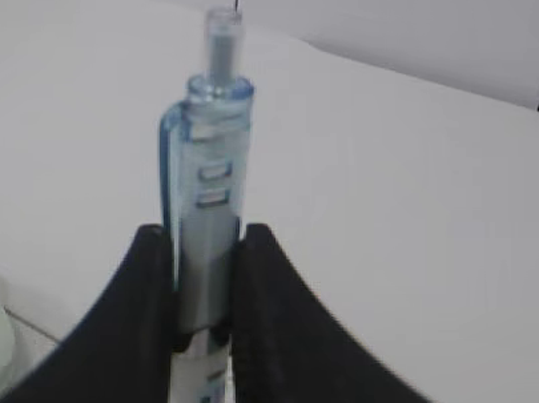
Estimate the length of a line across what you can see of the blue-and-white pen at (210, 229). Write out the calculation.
True span ≈ 1.3 cm
Edge pixels: (166, 226), (239, 232)
Apparent span = √((239 − 166)² + (232 − 226)²) = 73 px
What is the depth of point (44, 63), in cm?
72.5
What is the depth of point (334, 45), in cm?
88.1
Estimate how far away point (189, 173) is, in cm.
10.5
